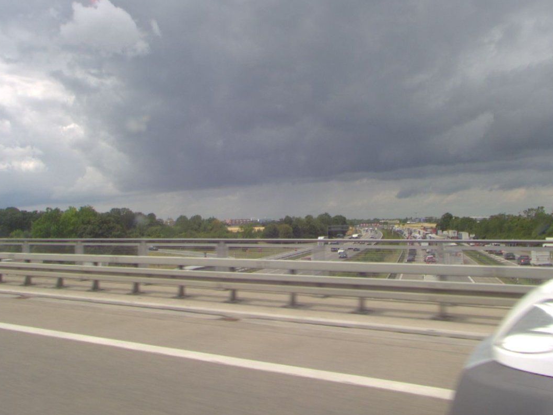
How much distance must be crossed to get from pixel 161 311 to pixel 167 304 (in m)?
0.35

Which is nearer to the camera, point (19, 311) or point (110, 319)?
point (110, 319)

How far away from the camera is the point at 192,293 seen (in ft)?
36.3

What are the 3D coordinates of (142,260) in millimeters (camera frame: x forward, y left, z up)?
(11155, 2944, -1109)

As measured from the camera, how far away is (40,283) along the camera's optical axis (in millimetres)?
13308

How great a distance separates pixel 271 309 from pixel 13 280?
28.1 ft

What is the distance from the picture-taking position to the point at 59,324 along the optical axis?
8113mm

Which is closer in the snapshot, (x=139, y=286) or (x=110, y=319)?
(x=110, y=319)

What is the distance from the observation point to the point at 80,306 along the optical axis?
10207 mm

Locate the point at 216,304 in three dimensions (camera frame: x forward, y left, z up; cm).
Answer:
(970, 114, -179)

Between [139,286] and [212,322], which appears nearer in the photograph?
[212,322]

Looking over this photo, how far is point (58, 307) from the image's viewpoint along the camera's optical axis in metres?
10.0

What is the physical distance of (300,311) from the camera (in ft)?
29.0

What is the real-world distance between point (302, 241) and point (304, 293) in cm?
168

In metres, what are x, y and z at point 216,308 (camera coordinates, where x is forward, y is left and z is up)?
(9.36, 1.10, -1.79)

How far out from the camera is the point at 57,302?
1069 centimetres

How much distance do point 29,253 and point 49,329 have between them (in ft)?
20.9

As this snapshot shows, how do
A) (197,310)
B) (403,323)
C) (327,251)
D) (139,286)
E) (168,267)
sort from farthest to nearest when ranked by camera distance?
(168,267), (139,286), (327,251), (197,310), (403,323)

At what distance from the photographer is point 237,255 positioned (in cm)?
1120

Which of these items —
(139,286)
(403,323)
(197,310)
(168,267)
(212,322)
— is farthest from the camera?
(168,267)

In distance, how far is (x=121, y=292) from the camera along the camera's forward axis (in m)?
11.4

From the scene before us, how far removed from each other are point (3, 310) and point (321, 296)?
6077 mm

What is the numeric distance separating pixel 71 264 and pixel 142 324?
15.7 feet
